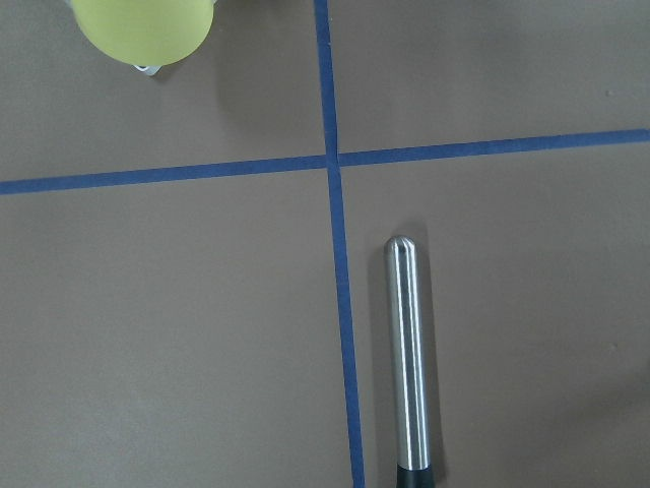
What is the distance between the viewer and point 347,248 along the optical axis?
0.36 m

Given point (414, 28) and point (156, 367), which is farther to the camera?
point (156, 367)

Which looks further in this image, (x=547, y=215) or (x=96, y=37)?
(x=547, y=215)

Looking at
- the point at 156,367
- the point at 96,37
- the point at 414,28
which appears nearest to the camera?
the point at 96,37

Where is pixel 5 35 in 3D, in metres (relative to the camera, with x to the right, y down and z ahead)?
(-0.234, -0.155, 0.343)

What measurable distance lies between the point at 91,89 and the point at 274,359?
0.24 metres

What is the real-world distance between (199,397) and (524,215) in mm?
285

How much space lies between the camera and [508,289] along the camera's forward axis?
360mm

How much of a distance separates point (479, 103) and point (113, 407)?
1.191ft

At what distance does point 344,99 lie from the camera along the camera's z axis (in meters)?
0.35

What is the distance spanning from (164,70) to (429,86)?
0.19 metres

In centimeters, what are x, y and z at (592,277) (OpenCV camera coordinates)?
(20.3, 2.3, 35.9)

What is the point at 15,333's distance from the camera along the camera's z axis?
0.36 m

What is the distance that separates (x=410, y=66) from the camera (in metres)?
0.34

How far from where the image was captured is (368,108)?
1.141 ft

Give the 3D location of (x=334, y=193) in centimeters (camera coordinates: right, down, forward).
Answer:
(0.7, -4.0, 35.4)

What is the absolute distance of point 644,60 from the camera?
13.55 inches

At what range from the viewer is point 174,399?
36.8cm

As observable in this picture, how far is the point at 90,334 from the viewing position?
1.192 feet

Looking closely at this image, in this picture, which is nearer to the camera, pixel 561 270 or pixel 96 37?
pixel 96 37

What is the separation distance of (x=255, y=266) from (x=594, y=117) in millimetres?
276

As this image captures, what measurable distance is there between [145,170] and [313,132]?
12.8 cm

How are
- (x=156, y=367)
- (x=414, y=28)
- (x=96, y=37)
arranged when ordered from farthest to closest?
(x=156, y=367) → (x=414, y=28) → (x=96, y=37)
